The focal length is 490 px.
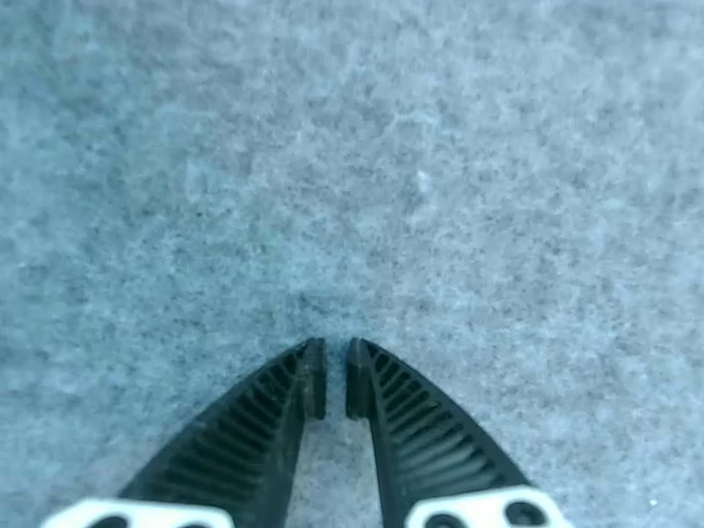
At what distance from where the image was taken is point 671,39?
12.3 cm

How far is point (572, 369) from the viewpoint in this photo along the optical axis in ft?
0.422

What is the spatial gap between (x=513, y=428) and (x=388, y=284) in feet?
0.165

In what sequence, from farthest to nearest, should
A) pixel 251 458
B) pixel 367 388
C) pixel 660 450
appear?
pixel 660 450
pixel 367 388
pixel 251 458

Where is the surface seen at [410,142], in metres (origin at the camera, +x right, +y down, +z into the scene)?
(0.011, -0.029, 0.116)

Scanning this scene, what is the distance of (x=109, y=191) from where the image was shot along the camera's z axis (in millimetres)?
110

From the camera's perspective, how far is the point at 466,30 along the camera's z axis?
0.380 feet

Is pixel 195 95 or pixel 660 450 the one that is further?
pixel 660 450

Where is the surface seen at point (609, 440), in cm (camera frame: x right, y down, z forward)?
(6.5, 4.7, 13.2)

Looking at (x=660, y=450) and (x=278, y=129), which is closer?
(x=278, y=129)

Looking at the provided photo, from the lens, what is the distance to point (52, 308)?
0.366 feet

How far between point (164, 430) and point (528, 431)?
9.1cm

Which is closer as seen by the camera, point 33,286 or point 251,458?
point 251,458

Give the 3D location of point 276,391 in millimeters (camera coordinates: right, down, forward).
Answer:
(-18, 26, 101)

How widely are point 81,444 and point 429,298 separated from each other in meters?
0.088

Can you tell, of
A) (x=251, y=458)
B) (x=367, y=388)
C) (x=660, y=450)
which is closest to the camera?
(x=251, y=458)

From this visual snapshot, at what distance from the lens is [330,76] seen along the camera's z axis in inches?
4.42

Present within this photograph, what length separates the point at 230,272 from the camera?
0.115 m

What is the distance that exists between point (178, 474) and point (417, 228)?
7.2 centimetres

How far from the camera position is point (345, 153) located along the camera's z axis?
0.115 m

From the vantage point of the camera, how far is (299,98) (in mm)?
112

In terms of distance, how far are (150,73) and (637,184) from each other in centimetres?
11.8

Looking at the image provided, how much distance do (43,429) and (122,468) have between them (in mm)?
20
